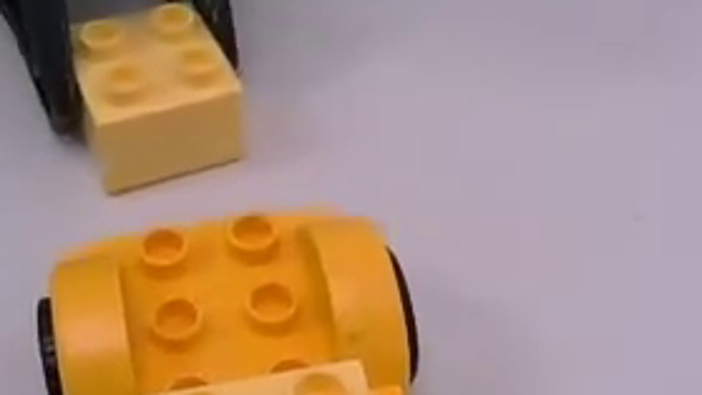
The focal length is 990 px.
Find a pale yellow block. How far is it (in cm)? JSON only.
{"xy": [159, 84], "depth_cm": 20.7}
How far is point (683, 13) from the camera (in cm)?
24.4
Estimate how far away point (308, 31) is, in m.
0.25
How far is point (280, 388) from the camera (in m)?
0.14
